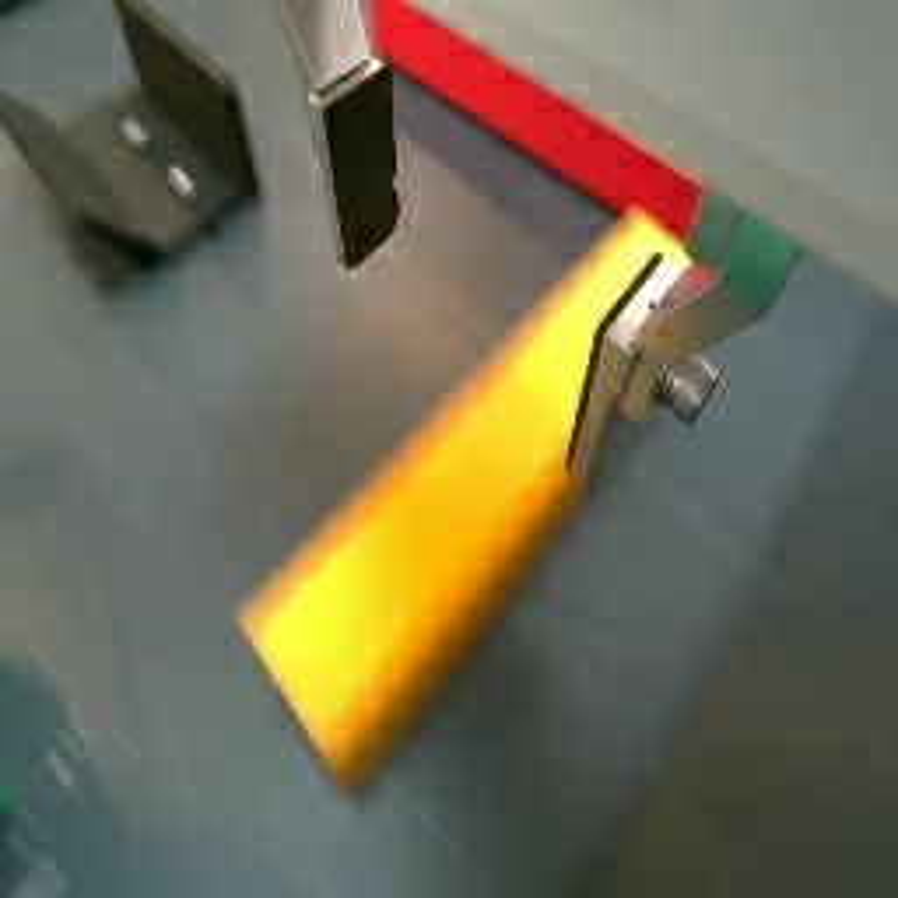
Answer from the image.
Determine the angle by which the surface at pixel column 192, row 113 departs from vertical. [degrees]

Approximately 2 degrees.

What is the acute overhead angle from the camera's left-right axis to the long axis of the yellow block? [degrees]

Approximately 45 degrees.

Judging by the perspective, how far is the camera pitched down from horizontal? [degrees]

Approximately 55 degrees.

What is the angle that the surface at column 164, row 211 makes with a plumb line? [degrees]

Approximately 90 degrees.

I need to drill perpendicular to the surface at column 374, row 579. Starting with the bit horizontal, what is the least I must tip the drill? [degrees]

Approximately 89 degrees.

